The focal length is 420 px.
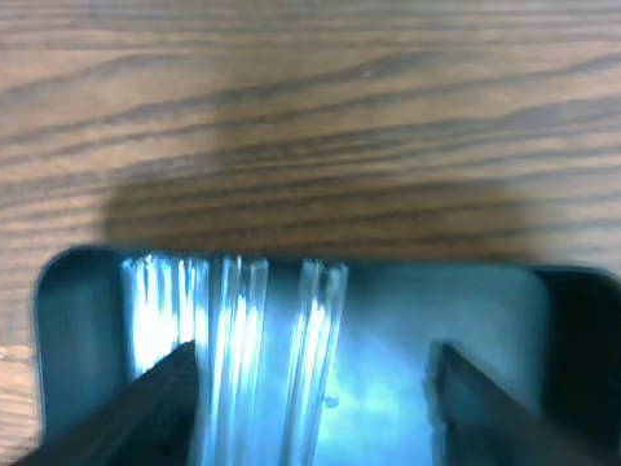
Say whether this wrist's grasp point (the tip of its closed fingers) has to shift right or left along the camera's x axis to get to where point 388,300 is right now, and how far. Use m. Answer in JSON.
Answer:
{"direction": "right", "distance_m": 0.028}

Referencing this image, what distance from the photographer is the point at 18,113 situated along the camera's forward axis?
174 mm

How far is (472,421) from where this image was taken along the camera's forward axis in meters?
0.085

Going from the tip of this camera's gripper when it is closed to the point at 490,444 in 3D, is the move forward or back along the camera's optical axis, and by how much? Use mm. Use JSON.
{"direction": "back", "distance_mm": 19}

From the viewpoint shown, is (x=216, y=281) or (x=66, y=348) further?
(x=216, y=281)

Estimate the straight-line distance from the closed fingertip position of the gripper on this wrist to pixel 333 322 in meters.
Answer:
0.069

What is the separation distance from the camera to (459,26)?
15.3 centimetres

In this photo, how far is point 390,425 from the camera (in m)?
0.168

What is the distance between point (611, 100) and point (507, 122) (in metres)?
0.037

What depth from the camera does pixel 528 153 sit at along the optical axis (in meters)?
0.154

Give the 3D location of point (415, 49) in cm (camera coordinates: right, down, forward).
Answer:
(3.9, -6.8, 15.5)

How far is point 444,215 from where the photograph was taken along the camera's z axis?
15.9 centimetres

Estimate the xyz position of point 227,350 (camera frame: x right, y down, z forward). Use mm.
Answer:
(-34, 47, 171)

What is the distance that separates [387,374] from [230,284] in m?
0.072

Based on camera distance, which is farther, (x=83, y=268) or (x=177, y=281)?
(x=177, y=281)

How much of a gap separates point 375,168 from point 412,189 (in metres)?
0.016

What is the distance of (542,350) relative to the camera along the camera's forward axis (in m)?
0.157

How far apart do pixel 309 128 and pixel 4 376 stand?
0.567ft

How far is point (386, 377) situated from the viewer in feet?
0.545

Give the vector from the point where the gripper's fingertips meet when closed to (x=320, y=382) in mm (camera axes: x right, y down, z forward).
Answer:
(2, 30, 72)

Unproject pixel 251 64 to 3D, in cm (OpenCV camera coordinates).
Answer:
(-2.2, -6.4, 16.2)

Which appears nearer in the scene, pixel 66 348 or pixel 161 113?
pixel 66 348

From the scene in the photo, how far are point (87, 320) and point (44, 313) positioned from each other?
1.8cm

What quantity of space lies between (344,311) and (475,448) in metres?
0.083

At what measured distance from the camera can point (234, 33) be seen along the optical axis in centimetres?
16.2
